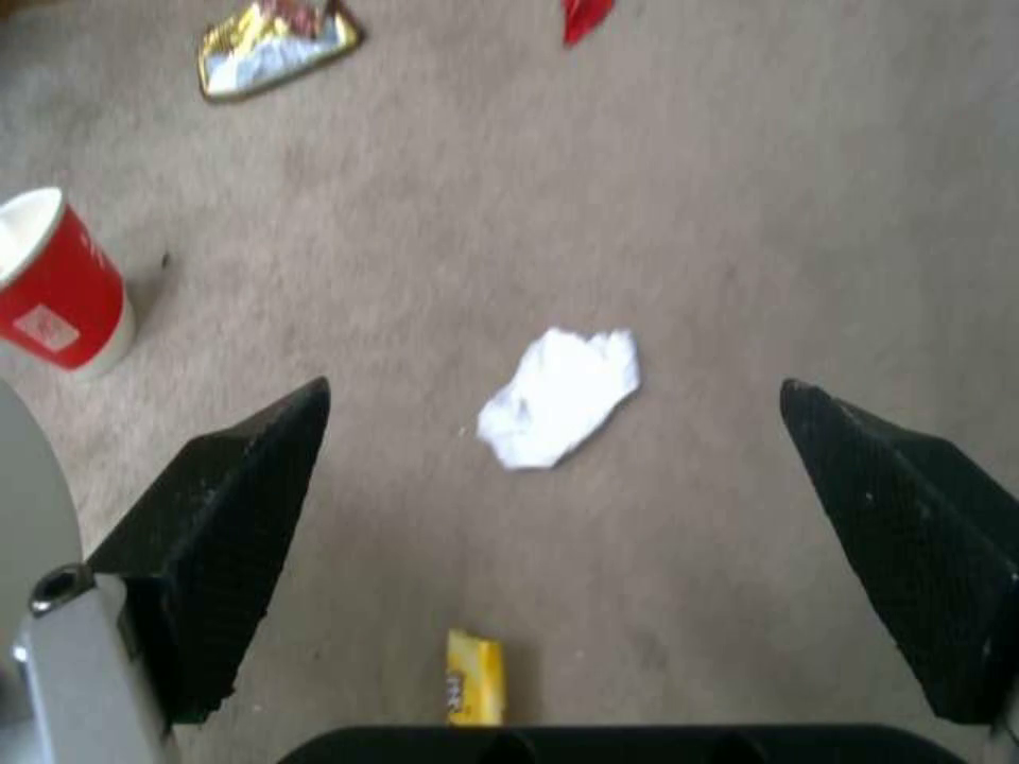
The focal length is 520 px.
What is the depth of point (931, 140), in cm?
37.5
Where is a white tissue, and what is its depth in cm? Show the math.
Location: (571, 380)
Edges: (523, 355), (597, 428)
Span in the image = √((597 - 523)² + (428 - 355)²) = 104 px
True span ≈ 7.2 cm
Distance from the camera = focal length × true span / span in the image = 520 × 7.2 / 104 = 36.0 cm
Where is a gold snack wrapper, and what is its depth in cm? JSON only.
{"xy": [259, 49], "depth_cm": 59.1}
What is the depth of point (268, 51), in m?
0.589
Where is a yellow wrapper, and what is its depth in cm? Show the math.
Location: (476, 686)
Edges: (447, 677), (503, 677)
Span in the image = 503 - 447 = 56 px
True span ≈ 3.6 cm
Distance from the camera = focal length × true span / span in the image = 520 × 3.6 / 56 = 33.4 cm
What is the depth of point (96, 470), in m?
0.464
